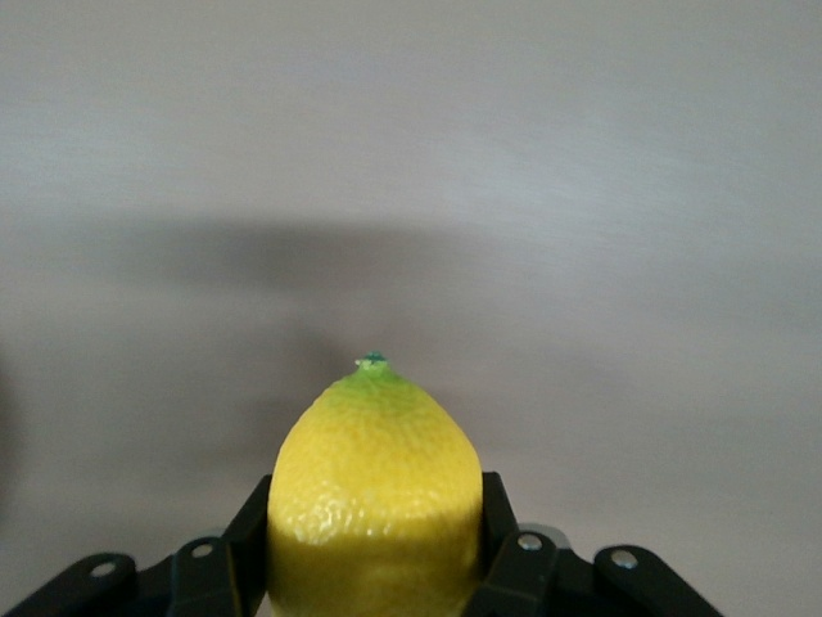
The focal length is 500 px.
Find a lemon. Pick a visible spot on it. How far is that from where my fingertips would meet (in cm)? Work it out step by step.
Where the fingertips would meet: pixel (381, 491), depth ≈ 16.4 cm
Lemon: pixel (375, 498), depth ≈ 11.7 cm
Ahead = object depth - fingertip depth = 11.7 - 16.4 = -4.7 cm
Right of the fingertips ≈ 0.2 cm
Down from the fingertips ≈ -1.5 cm
Distance = √(ahead² + right² + down²) = √((-4.7)² + 0.2² + (-1.5)²) = 4.9 cm
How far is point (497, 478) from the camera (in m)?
0.148
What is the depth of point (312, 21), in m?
0.212
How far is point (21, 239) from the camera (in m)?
0.235
